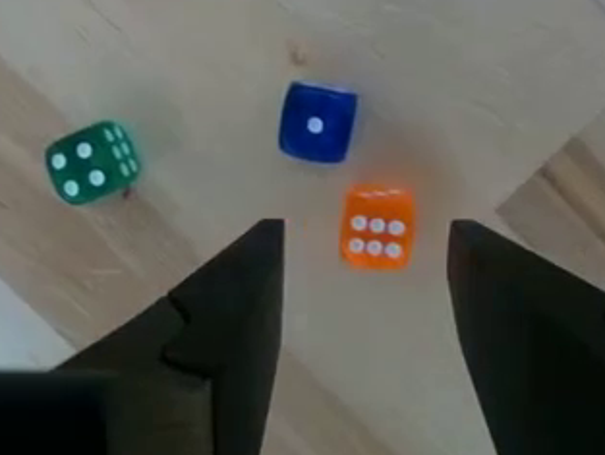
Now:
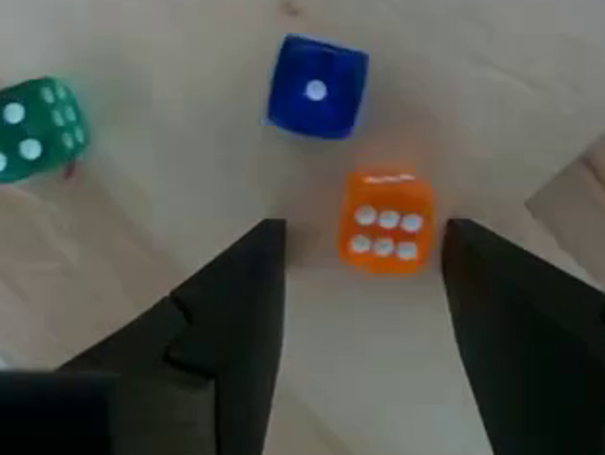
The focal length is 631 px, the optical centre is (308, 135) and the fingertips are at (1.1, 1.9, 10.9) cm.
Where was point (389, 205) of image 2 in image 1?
[377, 215]
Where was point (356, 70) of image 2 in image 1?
[347, 108]
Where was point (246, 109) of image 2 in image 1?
[264, 140]
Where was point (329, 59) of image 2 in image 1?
[325, 100]
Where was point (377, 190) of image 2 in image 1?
[368, 203]
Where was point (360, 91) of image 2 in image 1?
[351, 125]
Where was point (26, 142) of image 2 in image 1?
[93, 172]
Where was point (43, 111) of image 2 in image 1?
[106, 147]
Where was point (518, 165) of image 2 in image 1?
[489, 178]
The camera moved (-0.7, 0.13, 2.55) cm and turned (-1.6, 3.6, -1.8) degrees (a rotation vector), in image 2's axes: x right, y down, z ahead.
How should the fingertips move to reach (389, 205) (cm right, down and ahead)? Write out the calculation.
Match in image 1: (377, 215)
Lens distortion: small
With the camera's turn undone = (377, 215) rotated by (1.6, -3.6, 1.8) degrees = (335, 198)
Disparity in x = 335 - 389 = -54 px
Pixels from centre = 335 - 308 = 27 px
Depth = (focal length · move right - pixels from centre · move ahead) / disparity = (631 · (-0.7) - 27 · 2.55) / (-54) = (-441.7 - 68.85) / (-54) = -510.55 / (-54) = 9.5 cm
Right of the camera = (x - centre x) · depth / focal length = (389 - 308) · 9.5 / 631 = 1.2 cm
Down from the camera = (y - centre y) · depth / focal length = (205 - 135) · 9.5 / 631 = 1.1 cm
From the fingertips = (right, down, depth) - fingertips = (1.2, 1.1, 9.5) - (1.1, 1.9, 10.9) = (0.1, -0.8, -1.4) cm
Is that point where the fingertips would close? maybe
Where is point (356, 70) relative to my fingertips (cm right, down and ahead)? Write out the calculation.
Match in image 1: (347, 108)
Lens distortion: small
With the camera's turn undone = (347, 108) rotated by (1.6, -3.6, 1.8) degrees = (308, 91)
Disparity in x = 308 - 356 = -48 px
Pixels from centre = 308 - 308 = 0 px
Depth = (focal length · move right - pixels from centre · move ahead) / disparity = (631 · (-0.7) - 0 · 2.55) / (-48) = (-441.7 - 0) / (-48) = -441.7 / (-48) = 9.2 cm
Right of the camera = (x - centre x) · depth / focal length = (356 - 308) · 9.2 / 631 = 0.7 cm
Down from the camera = (y - centre y) · depth / focal length = (70 - 135) · 9.2 / 631 = -0.9 cm
From the fingertips = (right, down, depth) - fingertips = (0.7, -0.9, 9.2) - (1.1, 1.9, 10.9) = (-0.4, -2.8, -1.7) cm
Is that point where the fingertips would close? no
